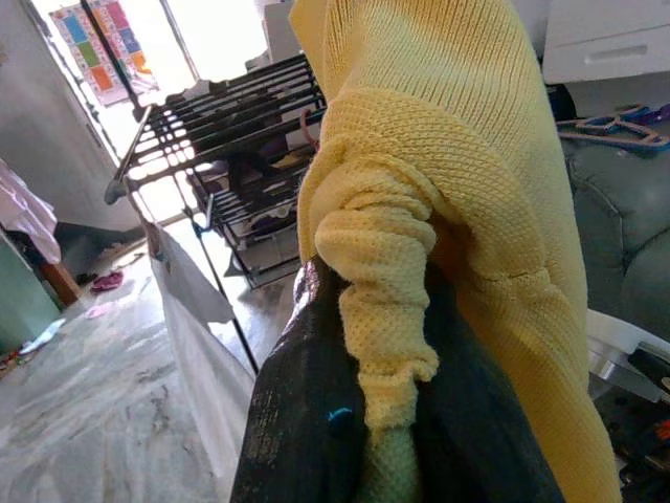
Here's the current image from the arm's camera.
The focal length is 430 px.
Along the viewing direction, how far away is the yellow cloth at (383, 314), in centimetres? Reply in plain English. Roughly 5.9cm from the viewpoint.
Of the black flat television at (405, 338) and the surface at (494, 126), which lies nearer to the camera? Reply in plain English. I can't see the black flat television here.
